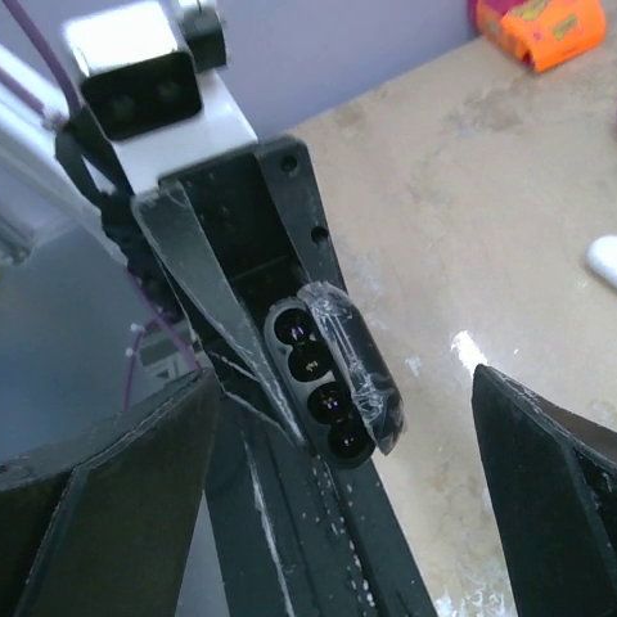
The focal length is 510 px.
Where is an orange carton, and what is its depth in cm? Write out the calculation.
Pixel: (545, 32)
Opposite edges: (486, 35), (603, 35)
Size in pixels = 603 - 486 = 117 px
True size ≈ 14.2 cm
Depth = focal length * true size / size in pixels = 510 * 14.2 / 117 = 61.9 cm
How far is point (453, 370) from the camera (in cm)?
45.4
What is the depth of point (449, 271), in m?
0.508
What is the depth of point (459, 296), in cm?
49.1
